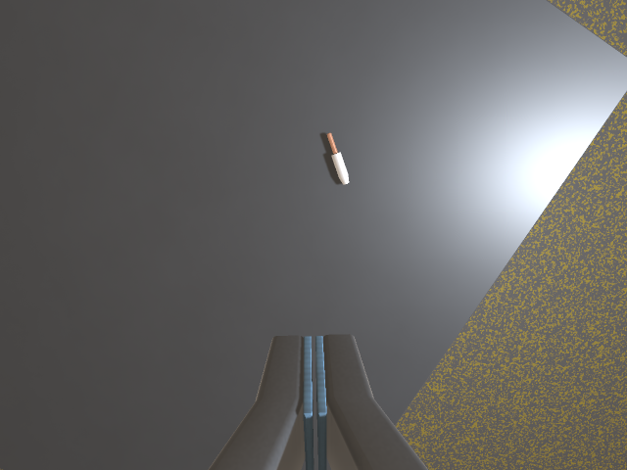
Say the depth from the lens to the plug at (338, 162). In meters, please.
Relative to the camera, the plug at (338, 162) sits at a depth of 0.295 metres.
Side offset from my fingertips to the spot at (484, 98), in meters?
The TCP must translate sideways to align with the spot at (484, 98), by 0.150 metres right.
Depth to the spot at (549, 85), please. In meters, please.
The distance from the camera to the spot at (549, 85) comes out to 0.295 metres.
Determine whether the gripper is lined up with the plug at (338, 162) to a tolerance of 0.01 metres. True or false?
false
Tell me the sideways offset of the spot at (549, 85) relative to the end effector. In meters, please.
The side-to-side move that centers the gripper on the spot at (549, 85) is 0.204 metres right.
